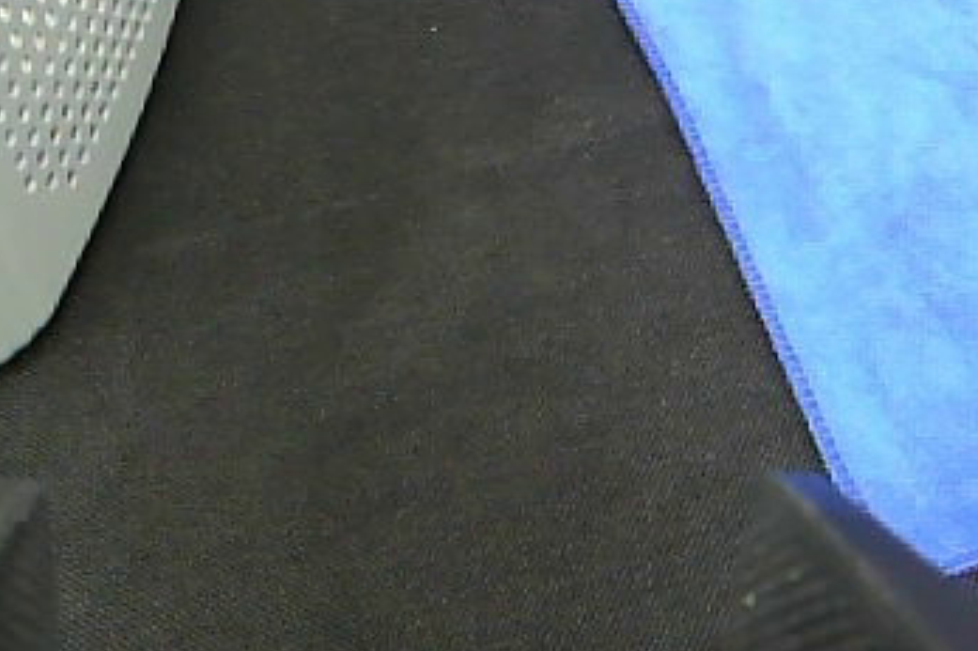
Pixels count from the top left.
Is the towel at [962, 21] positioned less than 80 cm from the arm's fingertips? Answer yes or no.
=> Yes
